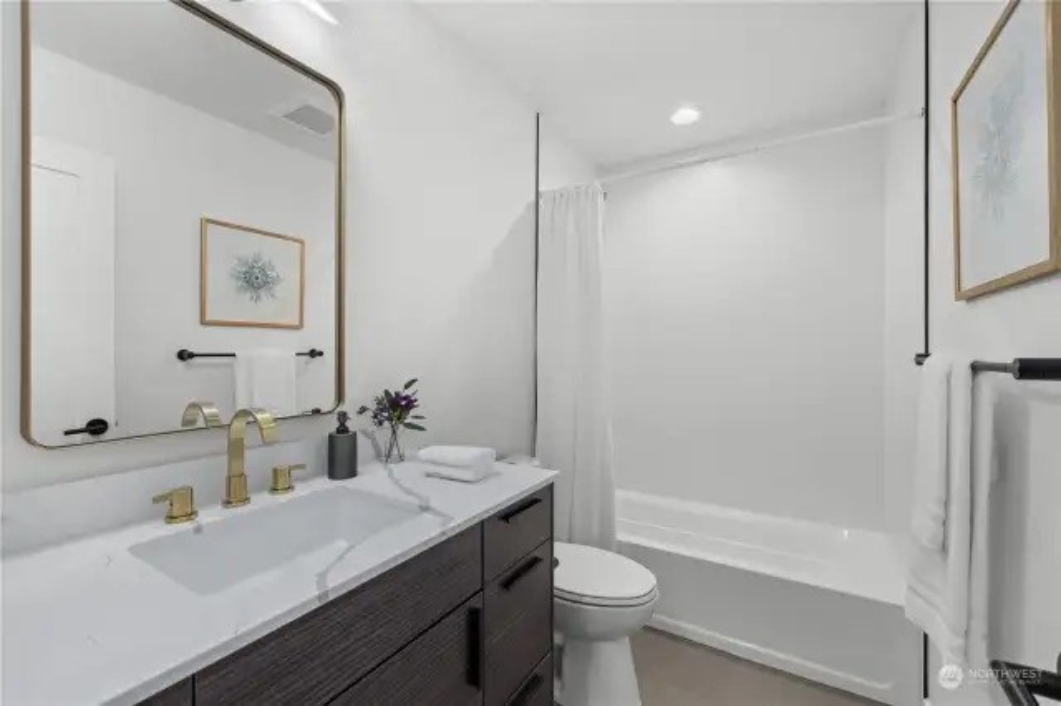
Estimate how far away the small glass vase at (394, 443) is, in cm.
152.7
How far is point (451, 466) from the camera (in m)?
1.31
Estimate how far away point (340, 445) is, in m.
1.30
